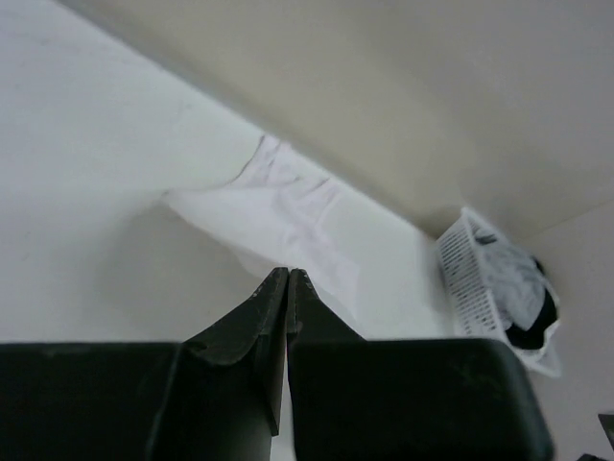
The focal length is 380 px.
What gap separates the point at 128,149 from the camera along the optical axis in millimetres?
459

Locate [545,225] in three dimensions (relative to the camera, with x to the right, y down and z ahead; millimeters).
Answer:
(599, -26, 904)

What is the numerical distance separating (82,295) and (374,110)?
0.529m

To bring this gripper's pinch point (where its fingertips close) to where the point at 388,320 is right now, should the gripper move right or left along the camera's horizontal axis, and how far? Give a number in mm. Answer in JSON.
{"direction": "right", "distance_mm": 155}

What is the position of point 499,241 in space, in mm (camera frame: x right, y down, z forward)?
(468, 13, 872)

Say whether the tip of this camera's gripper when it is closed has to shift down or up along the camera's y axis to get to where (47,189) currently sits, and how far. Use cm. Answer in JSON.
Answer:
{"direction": "up", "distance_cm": 6.3}

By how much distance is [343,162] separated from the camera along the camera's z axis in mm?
752

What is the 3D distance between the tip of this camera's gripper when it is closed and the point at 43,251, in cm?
30.5

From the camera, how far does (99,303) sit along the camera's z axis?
0.355m

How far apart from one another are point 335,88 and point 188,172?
0.286m

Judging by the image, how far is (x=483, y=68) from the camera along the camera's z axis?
1.920 ft

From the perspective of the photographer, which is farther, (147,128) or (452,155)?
(452,155)

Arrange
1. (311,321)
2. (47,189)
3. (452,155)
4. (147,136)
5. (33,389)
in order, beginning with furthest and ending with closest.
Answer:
(452,155) > (147,136) > (47,189) > (311,321) > (33,389)

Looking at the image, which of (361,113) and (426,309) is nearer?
(361,113)

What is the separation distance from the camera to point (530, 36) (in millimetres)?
543

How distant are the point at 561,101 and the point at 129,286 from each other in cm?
72.2

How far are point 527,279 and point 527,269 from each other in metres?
0.027

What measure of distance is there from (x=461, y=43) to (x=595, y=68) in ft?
0.736

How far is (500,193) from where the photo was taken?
81.8cm

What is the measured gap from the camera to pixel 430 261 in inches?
33.31

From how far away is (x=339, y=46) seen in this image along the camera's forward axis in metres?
0.563

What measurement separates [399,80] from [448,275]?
442 millimetres

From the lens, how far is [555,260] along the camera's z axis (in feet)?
2.859

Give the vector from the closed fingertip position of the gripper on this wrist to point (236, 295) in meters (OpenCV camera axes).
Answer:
(-0.074, 0.057, 0.313)

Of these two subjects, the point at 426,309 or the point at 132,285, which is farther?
the point at 426,309

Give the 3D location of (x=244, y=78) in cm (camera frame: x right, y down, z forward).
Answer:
(-9.1, -25.7, 60.8)

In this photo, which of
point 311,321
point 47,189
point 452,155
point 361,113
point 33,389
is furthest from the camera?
point 452,155
